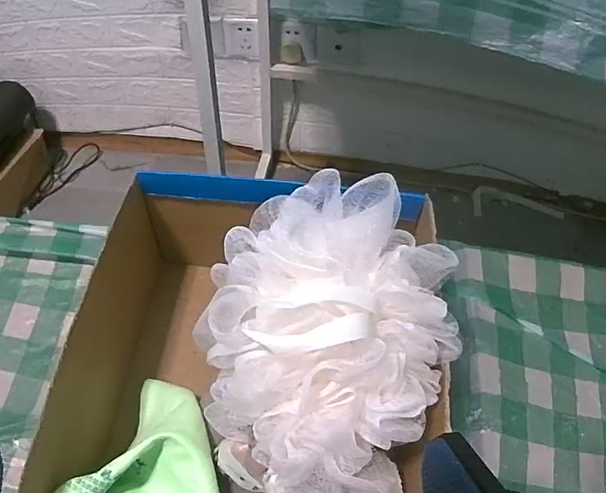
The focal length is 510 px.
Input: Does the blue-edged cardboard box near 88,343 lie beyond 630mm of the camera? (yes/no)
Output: no
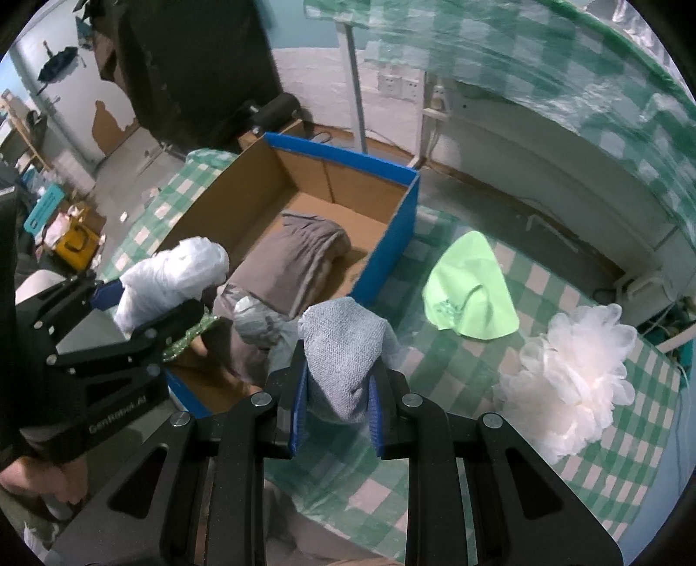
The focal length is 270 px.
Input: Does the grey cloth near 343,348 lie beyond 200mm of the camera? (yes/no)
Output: no
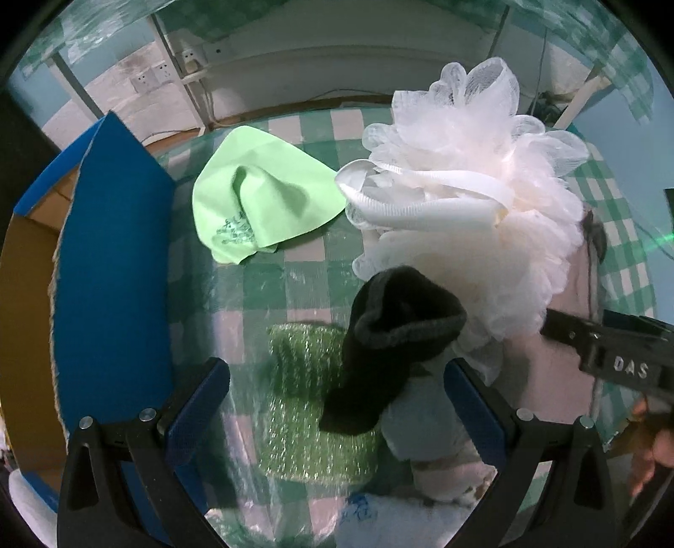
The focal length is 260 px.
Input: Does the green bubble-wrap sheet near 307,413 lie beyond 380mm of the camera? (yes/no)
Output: no
